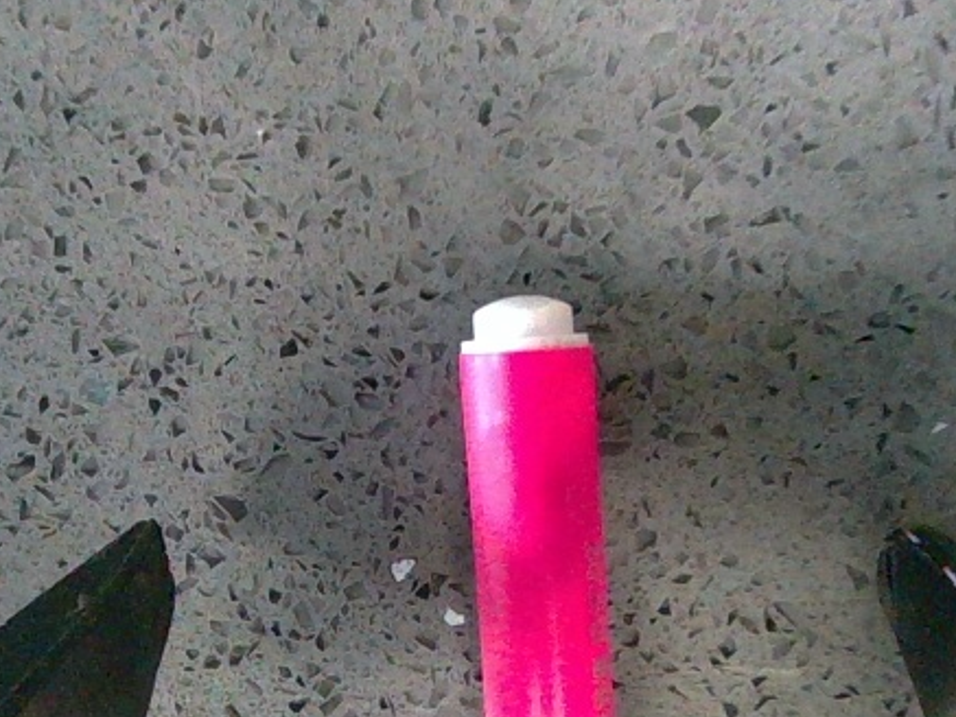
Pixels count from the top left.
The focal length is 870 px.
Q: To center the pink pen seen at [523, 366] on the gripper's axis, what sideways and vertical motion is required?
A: 0.1 cm right and 2.2 cm up
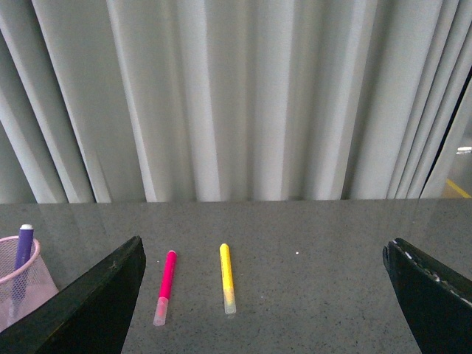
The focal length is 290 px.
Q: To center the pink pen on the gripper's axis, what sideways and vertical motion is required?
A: 11.4 cm left and 28.6 cm down
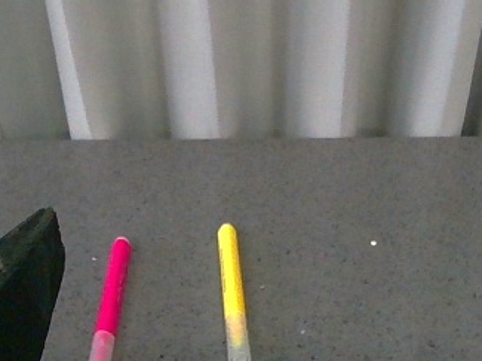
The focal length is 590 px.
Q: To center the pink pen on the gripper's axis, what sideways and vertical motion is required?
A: 11.1 cm left and 28.7 cm down
